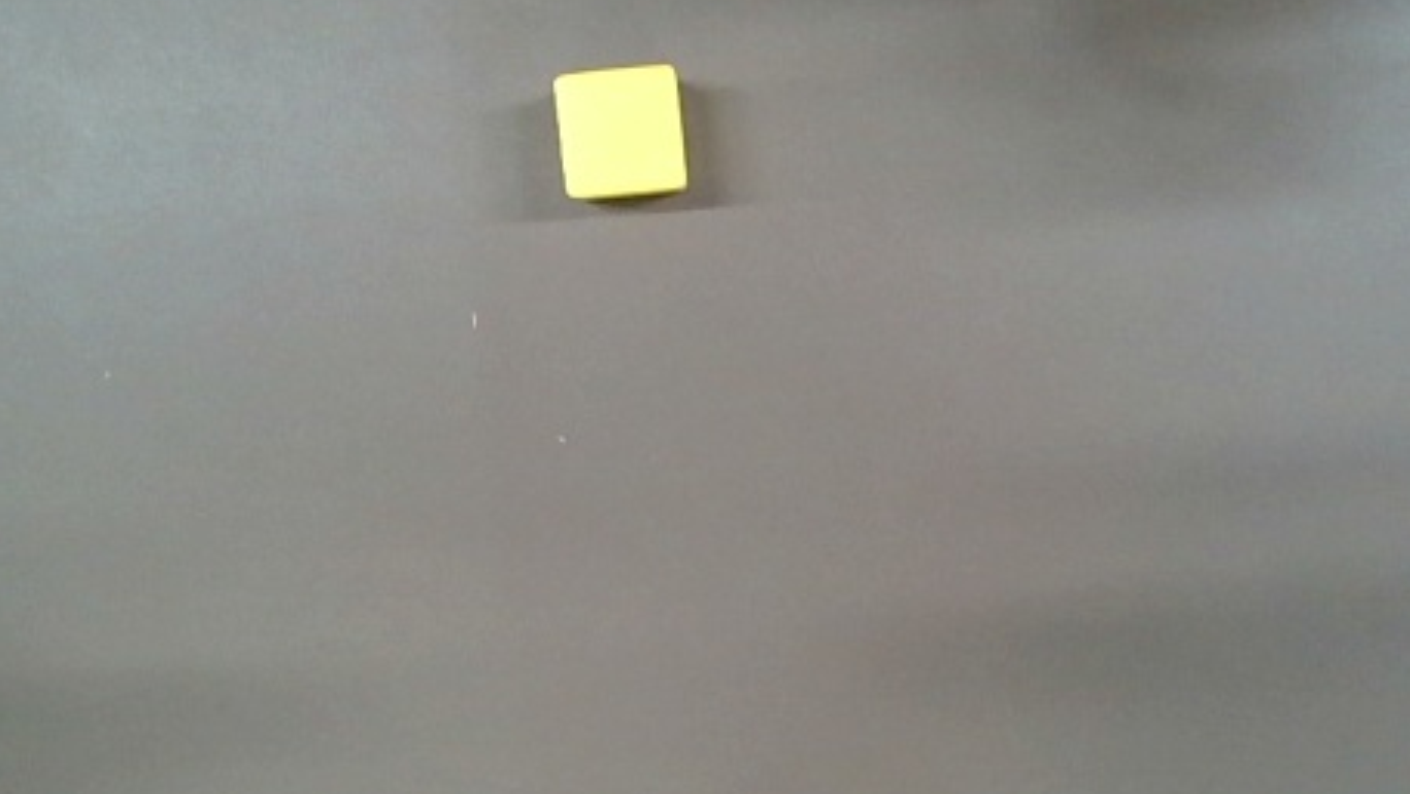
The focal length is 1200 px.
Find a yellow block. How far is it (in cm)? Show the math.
Position in the image: (623, 143)
Endpoints: (614, 68), (626, 197)
Apparent size = √((626 - 614)² + (197 - 68)²) = 130 px
Physical size ≈ 5.2 cm
Depth = focal length · physical size / apparent size = 1200 · 5.2 / 130 = 48.0 cm
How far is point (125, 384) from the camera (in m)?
0.553
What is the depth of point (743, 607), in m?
0.574
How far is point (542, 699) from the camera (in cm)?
58.2
